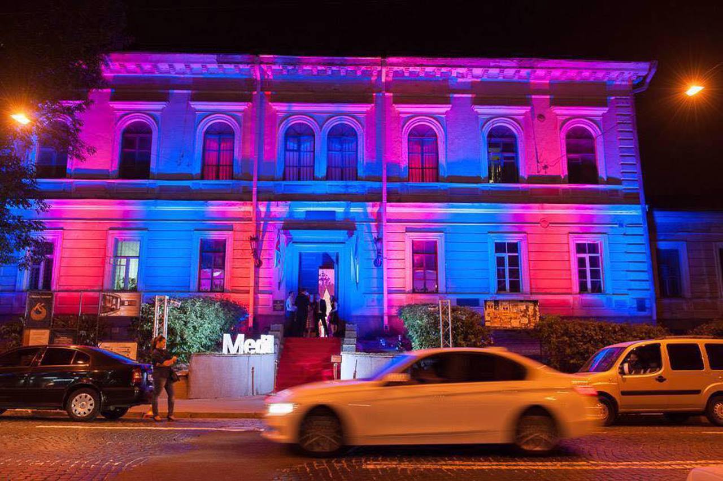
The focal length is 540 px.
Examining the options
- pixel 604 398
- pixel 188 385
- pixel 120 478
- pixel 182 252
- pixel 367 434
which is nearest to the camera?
pixel 120 478

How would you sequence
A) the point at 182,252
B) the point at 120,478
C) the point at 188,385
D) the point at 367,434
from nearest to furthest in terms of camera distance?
the point at 120,478
the point at 367,434
the point at 188,385
the point at 182,252

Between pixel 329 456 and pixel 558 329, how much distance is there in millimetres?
12049

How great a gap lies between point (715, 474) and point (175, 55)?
22.7 metres

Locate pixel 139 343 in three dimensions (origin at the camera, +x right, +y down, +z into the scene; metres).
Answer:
(-7.00, 3.25, 16.94)

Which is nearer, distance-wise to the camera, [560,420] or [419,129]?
[560,420]

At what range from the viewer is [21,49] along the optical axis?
1506 cm

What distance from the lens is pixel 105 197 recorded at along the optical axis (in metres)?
21.7

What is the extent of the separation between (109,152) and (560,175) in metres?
18.7

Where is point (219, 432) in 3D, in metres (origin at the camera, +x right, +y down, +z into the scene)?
(-2.68, 3.63, 10.12)

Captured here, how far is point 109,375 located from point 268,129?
43.3 feet

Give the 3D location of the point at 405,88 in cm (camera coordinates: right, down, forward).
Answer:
(188, -644, 2270)

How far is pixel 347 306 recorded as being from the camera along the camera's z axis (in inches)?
836

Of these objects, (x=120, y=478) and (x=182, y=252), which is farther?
(x=182, y=252)

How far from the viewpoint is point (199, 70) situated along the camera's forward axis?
881 inches

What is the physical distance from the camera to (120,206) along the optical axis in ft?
70.9

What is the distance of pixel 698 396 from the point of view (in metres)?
11.4

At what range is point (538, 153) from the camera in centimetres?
2259

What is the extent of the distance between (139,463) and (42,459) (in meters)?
1.35

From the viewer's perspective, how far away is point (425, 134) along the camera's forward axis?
22.8 metres

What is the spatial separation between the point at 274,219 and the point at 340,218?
2677mm

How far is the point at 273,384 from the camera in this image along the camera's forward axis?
1752cm

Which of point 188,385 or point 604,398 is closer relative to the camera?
point 604,398
